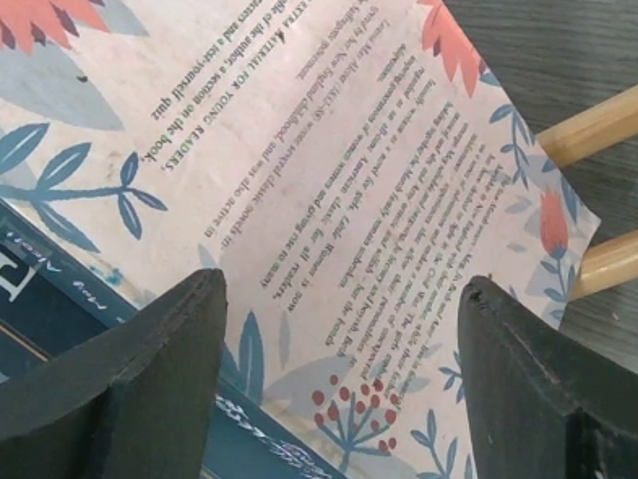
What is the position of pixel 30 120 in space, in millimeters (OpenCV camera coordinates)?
(-55, -23, 136)

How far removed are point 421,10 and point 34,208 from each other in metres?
0.12

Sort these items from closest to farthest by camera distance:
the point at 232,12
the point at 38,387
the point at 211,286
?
1. the point at 38,387
2. the point at 211,286
3. the point at 232,12

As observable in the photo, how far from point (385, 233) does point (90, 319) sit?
76mm

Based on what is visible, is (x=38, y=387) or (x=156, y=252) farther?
(x=156, y=252)

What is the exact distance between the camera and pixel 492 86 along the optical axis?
8.45 inches

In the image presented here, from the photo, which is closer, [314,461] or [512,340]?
[512,340]

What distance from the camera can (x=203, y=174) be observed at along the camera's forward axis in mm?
157

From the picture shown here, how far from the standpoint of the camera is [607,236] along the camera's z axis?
0.905 ft

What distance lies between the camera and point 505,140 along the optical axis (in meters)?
0.22

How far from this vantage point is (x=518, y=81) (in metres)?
0.30

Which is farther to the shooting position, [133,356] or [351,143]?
[351,143]

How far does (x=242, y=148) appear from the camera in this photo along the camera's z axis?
163 mm

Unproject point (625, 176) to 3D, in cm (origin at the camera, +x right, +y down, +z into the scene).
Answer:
(12.2, -2.5, 27.2)

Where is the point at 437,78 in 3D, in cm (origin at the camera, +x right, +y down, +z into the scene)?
(3.5, -4.7, 20.1)

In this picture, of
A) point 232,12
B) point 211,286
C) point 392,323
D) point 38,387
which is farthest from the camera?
point 392,323

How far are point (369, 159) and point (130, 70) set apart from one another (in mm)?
66

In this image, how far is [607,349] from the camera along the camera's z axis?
27.7 cm

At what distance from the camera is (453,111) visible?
20.5cm

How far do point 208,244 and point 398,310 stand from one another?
5.8cm

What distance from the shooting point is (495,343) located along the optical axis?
0.357 ft

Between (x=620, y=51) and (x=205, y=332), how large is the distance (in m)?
0.22

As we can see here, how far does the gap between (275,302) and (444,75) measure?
0.09 m
